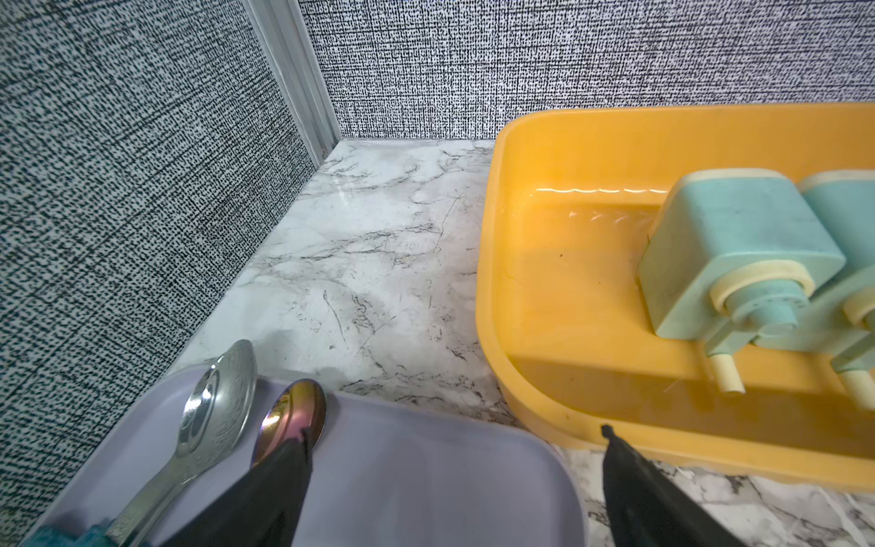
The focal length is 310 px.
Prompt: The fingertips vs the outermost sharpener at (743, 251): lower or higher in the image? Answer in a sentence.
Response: The fingertips are lower in the image.

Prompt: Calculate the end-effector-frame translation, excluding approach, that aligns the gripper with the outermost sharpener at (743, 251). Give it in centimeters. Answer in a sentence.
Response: Pointing the fingers straight at the outermost sharpener at (743, 251) calls for a shift of 13.2 cm to the right and 3.7 cm up.

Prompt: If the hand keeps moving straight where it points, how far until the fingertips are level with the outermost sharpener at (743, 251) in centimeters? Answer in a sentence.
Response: In the pointing direction, the distance still to close between the jaws and the outermost sharpener at (743, 251) is 6.5 cm.

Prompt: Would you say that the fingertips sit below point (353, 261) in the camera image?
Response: Yes.

